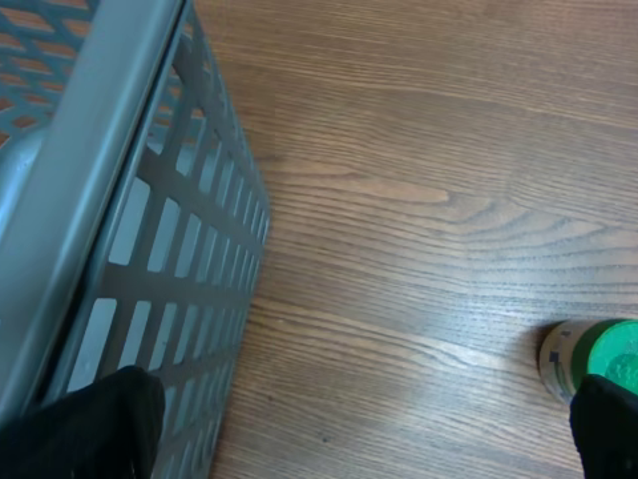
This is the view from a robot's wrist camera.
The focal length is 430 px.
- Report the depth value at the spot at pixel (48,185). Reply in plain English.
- The z-distance from the camera to the spot at pixel (48,185) is 8.8 centimetres.
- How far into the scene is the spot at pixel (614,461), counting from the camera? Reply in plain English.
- From the lens, the spot at pixel (614,461) is about 7.6 centimetres away.
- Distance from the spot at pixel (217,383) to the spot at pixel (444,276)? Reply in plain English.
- Going straight from the spot at pixel (444,276) to the spot at pixel (217,383) covers 18.9 centimetres.
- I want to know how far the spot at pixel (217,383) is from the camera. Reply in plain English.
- The estimated depth of the spot at pixel (217,383) from the camera is 28.3 centimetres.
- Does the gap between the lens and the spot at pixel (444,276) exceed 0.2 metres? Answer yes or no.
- yes
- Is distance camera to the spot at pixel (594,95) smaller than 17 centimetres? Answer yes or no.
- no
